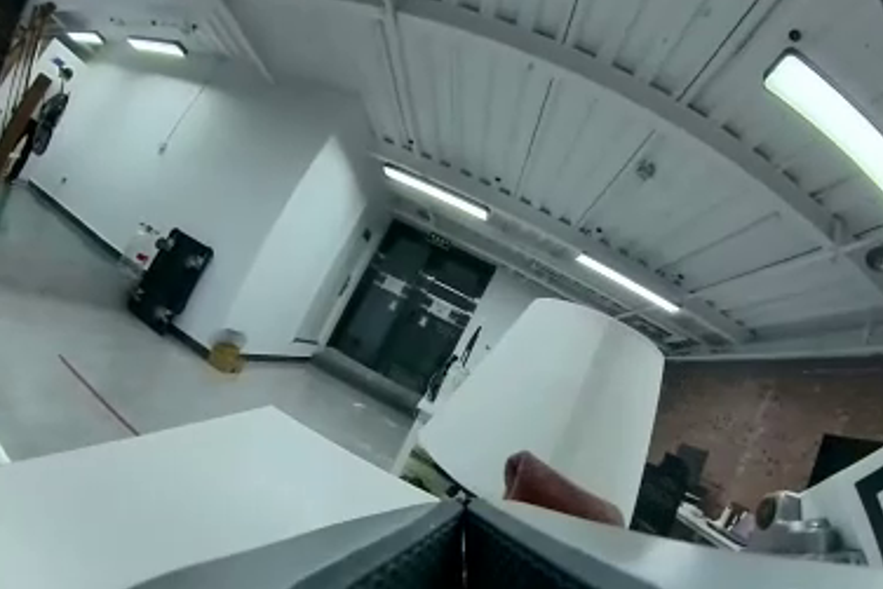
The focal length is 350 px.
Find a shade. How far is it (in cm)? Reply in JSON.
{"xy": [562, 404], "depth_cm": 24.0}
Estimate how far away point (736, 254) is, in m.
2.489
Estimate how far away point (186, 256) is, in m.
2.655
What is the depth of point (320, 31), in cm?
218.7
